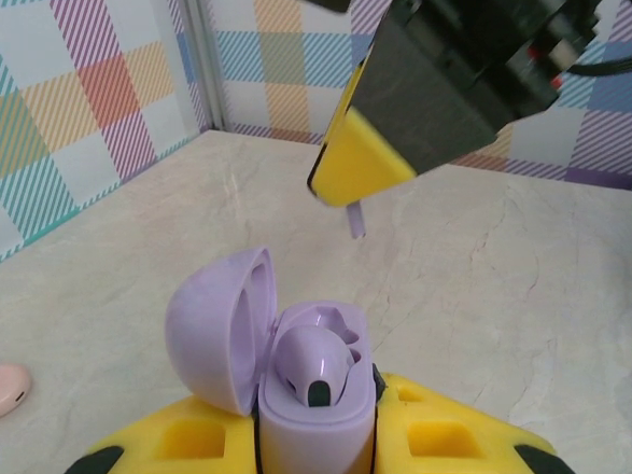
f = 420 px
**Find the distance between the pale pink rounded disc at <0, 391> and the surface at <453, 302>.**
41.1 cm

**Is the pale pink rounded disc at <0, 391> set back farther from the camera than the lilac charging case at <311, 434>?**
yes

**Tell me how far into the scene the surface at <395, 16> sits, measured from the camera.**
14.9 cm

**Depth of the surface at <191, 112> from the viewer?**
82.1 cm

